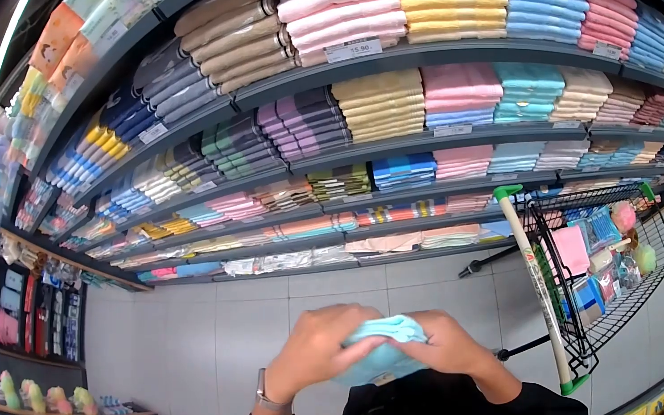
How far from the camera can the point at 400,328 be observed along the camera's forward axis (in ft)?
0.824

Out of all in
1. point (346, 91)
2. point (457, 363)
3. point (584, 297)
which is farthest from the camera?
point (584, 297)

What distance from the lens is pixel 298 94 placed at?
23.19 inches

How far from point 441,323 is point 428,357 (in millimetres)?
42

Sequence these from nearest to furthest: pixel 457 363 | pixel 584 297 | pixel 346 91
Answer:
pixel 457 363 < pixel 346 91 < pixel 584 297

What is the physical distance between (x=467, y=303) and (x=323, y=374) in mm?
1365

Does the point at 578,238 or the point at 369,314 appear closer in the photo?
the point at 369,314

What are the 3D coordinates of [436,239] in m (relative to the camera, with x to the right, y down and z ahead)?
(0.507, 0.151, 1.269)

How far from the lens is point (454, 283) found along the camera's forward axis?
4.506ft

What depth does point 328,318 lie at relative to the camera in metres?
0.268

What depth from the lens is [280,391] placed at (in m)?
0.262

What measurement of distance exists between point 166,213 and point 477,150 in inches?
47.83

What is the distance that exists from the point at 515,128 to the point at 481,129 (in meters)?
0.113

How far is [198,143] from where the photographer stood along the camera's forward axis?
0.704 meters

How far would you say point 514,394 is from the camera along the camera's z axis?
0.243 m

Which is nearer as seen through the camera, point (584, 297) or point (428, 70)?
point (428, 70)

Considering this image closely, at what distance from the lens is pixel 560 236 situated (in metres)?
0.728

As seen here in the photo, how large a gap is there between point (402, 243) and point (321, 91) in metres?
0.929

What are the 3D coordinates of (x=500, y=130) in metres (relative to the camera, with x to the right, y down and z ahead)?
(0.466, -0.234, 0.650)

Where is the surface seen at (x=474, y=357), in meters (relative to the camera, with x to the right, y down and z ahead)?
(0.166, 0.173, 0.254)

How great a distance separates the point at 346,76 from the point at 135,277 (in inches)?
111.47

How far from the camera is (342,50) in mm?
454
